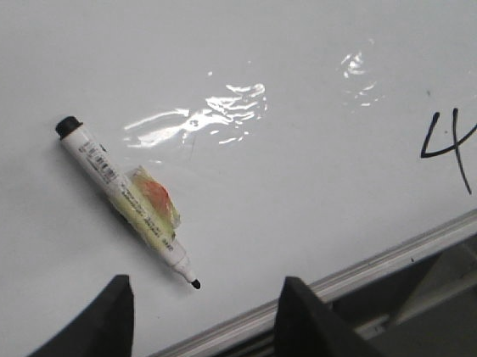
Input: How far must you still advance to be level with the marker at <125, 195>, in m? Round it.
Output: 0.13 m
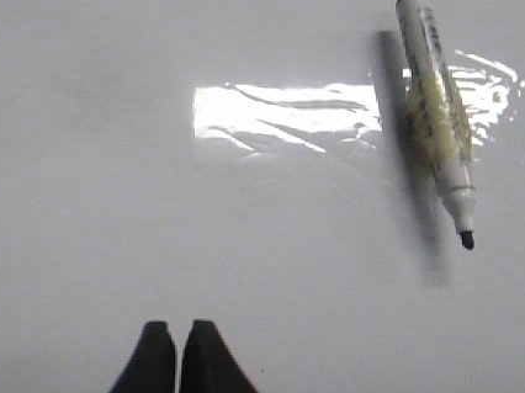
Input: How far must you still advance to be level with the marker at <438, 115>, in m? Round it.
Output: 0.17 m
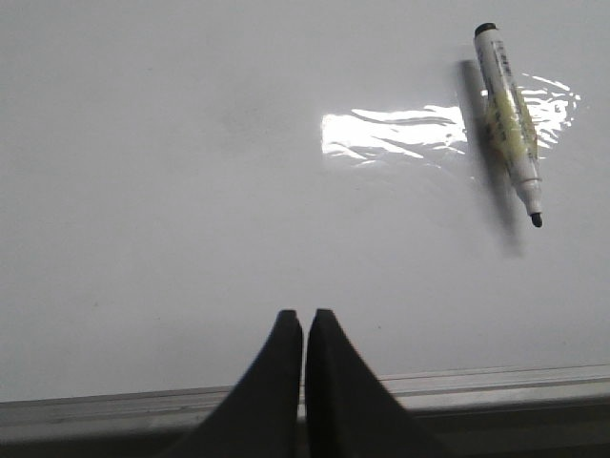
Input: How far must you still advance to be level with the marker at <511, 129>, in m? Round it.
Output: 0.16 m
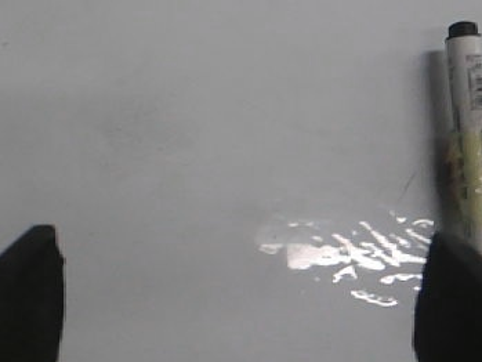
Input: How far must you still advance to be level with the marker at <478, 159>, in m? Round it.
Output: 0.17 m
